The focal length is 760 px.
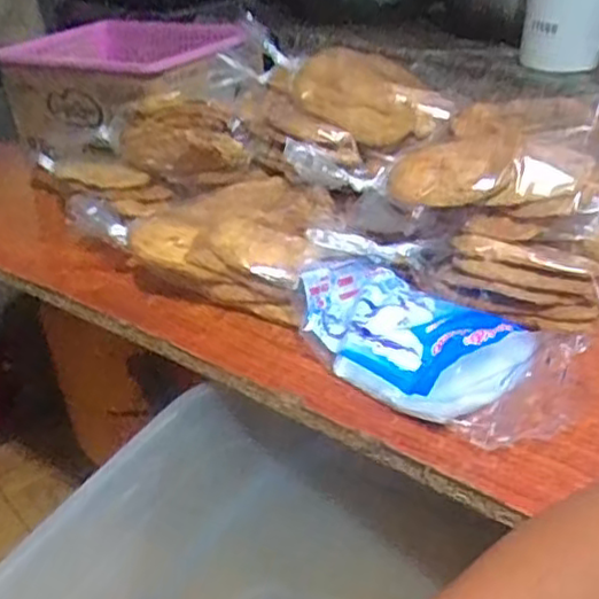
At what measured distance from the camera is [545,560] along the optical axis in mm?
314

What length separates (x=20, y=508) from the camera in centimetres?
134.2

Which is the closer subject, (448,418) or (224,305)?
(448,418)

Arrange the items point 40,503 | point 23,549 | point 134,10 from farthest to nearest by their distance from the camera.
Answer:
point 40,503 > point 134,10 > point 23,549

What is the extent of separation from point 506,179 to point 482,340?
0.115 m

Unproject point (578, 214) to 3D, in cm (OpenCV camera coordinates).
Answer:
(18.2, -5.6, 49.4)

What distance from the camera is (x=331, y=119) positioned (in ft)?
2.105

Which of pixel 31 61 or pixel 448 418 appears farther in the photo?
pixel 31 61

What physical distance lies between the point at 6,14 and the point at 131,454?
1.005 metres

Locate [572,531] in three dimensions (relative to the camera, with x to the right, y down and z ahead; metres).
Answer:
(0.118, 0.100, 0.319)

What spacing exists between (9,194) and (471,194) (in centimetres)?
49.5

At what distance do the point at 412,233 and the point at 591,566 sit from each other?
29.9 centimetres

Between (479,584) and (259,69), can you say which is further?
(259,69)

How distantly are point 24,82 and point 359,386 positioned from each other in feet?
1.739

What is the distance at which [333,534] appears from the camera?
22.22 inches

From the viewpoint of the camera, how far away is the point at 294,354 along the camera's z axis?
51.0 cm

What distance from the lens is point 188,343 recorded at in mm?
530

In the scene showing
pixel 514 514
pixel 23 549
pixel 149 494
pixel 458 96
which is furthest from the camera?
pixel 458 96

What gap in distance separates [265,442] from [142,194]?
253mm

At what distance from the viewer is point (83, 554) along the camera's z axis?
0.469 metres

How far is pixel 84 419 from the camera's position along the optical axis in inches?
50.05

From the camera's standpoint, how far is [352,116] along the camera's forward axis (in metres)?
0.633

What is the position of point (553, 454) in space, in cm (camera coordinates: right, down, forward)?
(14.1, 8.6, 41.3)
